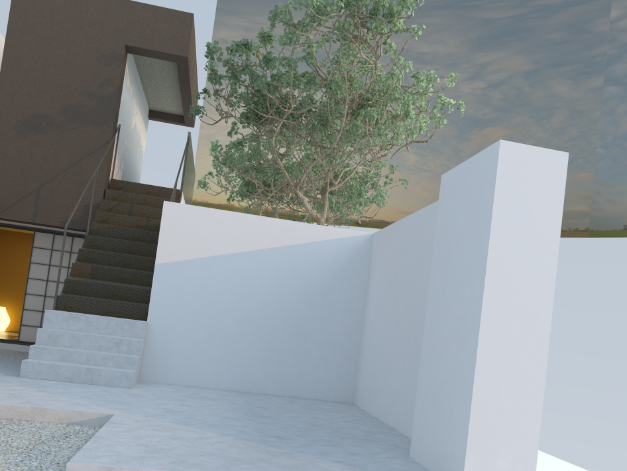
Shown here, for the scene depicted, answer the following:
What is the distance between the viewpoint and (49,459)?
3.54 metres

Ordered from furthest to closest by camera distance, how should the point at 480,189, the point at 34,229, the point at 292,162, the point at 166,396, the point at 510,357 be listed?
the point at 292,162 > the point at 34,229 > the point at 166,396 > the point at 480,189 > the point at 510,357

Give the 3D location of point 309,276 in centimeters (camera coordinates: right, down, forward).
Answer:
(-6, 53, 757)

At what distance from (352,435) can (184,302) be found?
3091 mm

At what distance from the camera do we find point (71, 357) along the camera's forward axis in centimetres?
642

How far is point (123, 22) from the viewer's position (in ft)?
32.1

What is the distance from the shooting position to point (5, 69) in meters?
9.35

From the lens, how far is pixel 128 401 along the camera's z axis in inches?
213

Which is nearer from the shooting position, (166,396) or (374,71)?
(166,396)

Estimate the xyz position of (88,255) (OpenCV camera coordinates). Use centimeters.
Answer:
(-307, 28, 802)

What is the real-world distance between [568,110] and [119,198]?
15552mm

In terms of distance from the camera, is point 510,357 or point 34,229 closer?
point 510,357

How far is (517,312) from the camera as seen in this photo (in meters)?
3.69

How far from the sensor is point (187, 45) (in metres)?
9.90

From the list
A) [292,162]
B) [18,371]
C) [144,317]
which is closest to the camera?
[18,371]

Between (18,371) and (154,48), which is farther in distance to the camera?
(154,48)

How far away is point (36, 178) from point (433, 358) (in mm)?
7364

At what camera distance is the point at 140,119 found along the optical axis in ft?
39.9

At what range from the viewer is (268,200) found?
16.3 metres

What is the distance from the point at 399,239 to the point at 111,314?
144 inches

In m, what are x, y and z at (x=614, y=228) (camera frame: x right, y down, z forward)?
(9.11, -0.20, 17.77)

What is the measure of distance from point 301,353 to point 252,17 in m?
18.5

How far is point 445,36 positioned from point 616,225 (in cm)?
909
